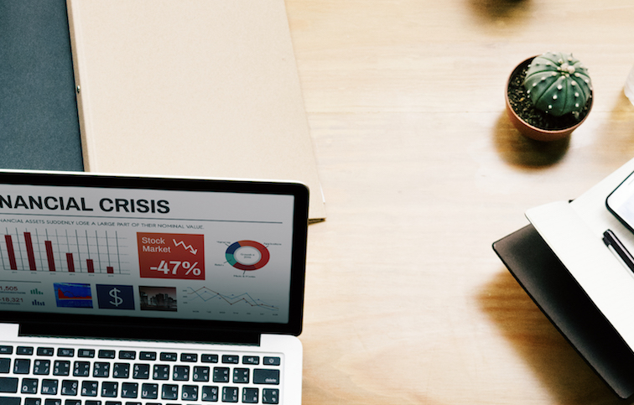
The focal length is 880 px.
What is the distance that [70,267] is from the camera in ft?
2.95

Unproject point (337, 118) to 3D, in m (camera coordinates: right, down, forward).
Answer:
(0.03, -0.10, 1.08)

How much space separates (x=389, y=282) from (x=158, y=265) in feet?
0.89

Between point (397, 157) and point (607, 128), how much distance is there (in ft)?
0.87

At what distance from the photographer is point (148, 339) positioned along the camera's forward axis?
962 mm

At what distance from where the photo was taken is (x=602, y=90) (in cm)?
108

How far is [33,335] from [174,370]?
0.51ft

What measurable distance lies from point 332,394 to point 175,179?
329 millimetres

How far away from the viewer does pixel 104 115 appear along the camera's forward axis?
101 centimetres

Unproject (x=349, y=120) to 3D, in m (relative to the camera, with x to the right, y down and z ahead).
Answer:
(0.04, -0.10, 1.08)

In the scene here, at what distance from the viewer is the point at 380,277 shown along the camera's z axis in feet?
3.32

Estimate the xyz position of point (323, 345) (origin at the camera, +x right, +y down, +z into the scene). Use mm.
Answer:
(9, 159, 986)

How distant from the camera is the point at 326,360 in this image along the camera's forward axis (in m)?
0.98

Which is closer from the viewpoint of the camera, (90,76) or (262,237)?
(262,237)

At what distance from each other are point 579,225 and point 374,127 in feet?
0.91

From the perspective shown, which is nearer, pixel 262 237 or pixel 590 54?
pixel 262 237

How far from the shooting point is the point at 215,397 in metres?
0.94

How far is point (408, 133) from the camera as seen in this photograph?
1.07 metres

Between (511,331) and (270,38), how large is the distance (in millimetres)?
456

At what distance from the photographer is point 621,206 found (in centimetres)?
95

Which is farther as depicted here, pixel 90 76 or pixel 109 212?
pixel 90 76
